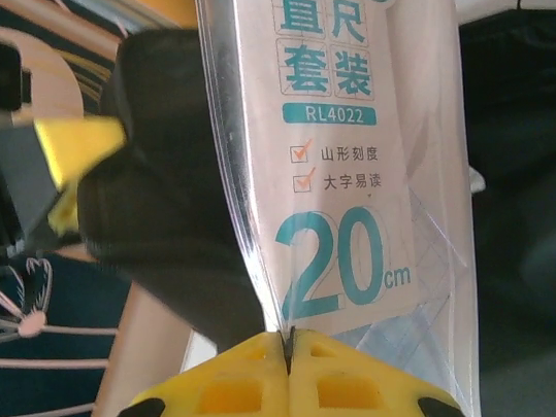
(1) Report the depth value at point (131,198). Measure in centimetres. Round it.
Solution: Approximately 19 centimetres.
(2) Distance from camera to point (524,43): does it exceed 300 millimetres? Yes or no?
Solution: no
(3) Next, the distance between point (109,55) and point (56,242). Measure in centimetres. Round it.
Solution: Around 60 centimetres, point to point.
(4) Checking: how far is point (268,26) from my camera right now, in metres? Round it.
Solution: 0.11 metres from the camera.
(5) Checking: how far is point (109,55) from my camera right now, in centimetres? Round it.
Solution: 72 centimetres.
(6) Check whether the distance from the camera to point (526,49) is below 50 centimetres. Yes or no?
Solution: yes
